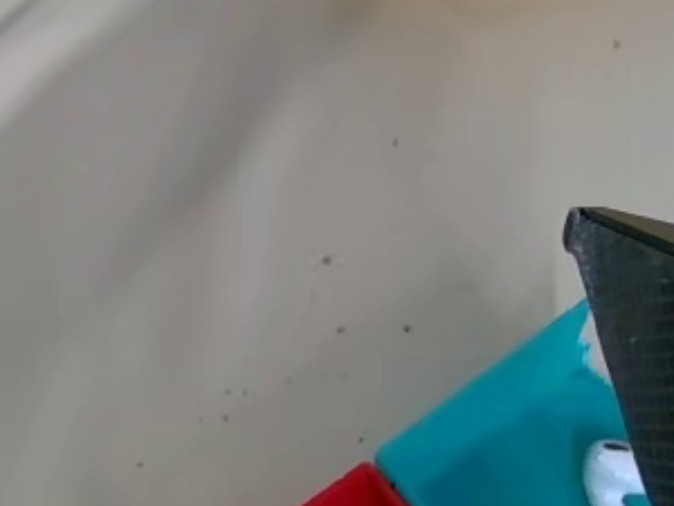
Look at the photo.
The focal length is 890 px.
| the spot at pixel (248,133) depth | 34.0 centimetres. |
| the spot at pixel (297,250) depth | 30.5 centimetres. |
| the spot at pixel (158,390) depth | 27.9 centimetres. |
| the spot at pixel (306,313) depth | 29.1 centimetres. |
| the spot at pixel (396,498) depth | 21.9 centimetres. |
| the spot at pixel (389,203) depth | 31.5 centimetres. |
